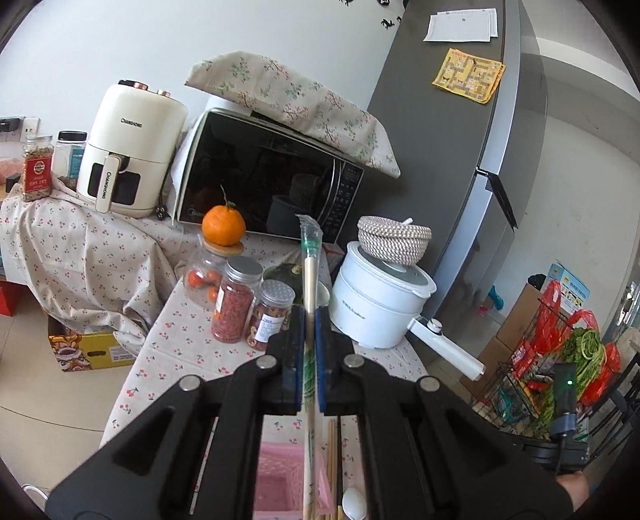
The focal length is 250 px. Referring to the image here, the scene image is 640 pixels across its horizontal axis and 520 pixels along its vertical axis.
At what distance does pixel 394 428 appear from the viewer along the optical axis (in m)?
0.047

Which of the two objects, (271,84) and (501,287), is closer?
(271,84)

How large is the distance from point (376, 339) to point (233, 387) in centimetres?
49.4

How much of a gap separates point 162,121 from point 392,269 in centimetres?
60.6

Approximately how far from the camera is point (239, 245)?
462 millimetres

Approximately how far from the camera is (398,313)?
47.4 cm

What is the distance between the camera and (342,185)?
25.26 inches

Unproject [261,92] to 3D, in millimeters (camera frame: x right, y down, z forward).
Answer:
(-94, -313, 404)

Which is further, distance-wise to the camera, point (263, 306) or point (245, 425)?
point (263, 306)

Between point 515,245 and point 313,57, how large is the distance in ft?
8.741

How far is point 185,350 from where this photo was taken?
1.086 ft

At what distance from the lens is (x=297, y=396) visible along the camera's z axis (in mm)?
67

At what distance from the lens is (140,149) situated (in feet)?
1.308

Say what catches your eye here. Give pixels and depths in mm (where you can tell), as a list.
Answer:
- white spoon (353,502)
- clear plastic sleeve (309,276)
- cherry-print tablecloth (176,332): 355 mm
- pink perforated basket (276,480)

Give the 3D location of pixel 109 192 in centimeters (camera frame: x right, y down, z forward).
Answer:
(-39.0, -11.6, 35.3)

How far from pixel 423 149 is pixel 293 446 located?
82.4cm

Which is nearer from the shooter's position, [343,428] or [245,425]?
[245,425]

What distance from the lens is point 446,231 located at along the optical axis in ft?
2.047
